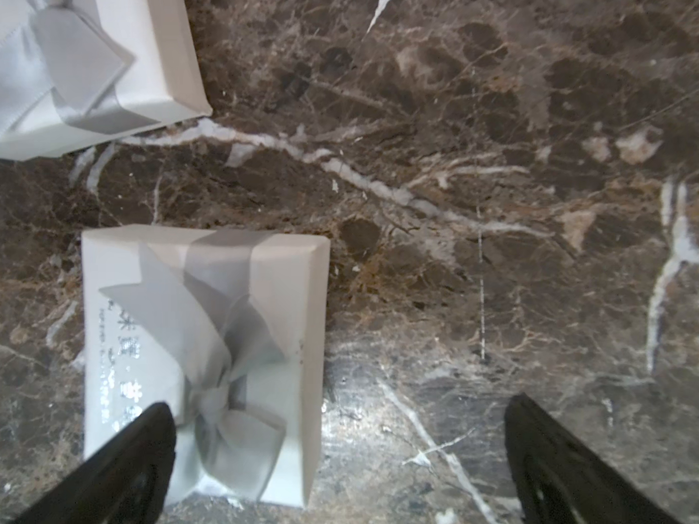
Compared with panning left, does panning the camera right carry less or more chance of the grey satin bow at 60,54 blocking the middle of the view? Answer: less
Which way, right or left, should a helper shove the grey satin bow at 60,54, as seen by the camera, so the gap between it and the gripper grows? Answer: left
